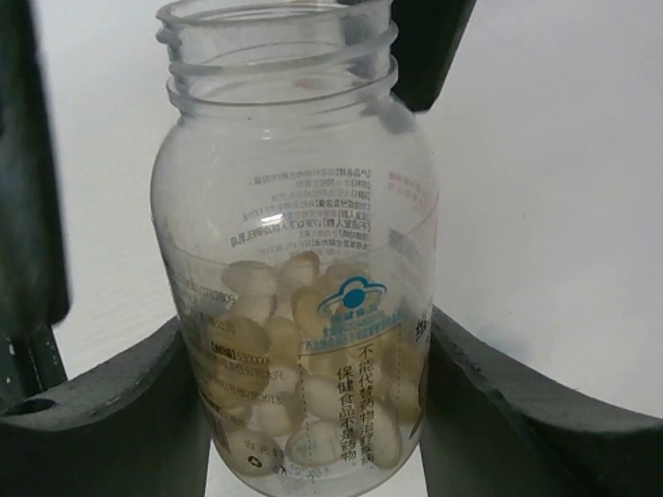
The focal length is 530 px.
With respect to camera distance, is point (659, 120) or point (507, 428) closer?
point (507, 428)

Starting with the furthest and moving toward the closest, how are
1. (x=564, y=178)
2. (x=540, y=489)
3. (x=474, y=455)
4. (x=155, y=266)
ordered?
1. (x=564, y=178)
2. (x=155, y=266)
3. (x=474, y=455)
4. (x=540, y=489)

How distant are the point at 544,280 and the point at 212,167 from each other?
370 mm

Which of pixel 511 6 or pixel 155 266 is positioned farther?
pixel 511 6

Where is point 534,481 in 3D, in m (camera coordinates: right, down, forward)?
(0.024, 0.027, 0.062)

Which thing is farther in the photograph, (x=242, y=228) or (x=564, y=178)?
(x=564, y=178)

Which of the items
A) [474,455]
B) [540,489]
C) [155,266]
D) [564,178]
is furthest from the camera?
[564,178]

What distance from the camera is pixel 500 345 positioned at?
15.35 inches

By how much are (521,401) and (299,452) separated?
0.141 ft

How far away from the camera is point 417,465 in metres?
0.371

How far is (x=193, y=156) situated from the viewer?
79 mm

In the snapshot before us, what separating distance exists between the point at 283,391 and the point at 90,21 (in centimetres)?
42.7

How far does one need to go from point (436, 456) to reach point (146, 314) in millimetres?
309

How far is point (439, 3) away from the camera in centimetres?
10.9

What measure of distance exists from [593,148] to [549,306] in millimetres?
132

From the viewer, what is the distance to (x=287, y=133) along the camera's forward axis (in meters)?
0.075

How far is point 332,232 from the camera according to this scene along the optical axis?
0.079 metres

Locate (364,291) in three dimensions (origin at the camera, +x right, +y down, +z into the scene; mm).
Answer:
(5, 7, 85)

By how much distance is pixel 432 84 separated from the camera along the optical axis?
0.119 meters

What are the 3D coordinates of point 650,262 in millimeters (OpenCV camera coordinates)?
(243, 11, 407)

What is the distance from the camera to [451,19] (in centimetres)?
10.9

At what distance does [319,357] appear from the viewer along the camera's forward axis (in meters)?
0.088

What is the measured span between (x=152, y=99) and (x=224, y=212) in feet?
1.211
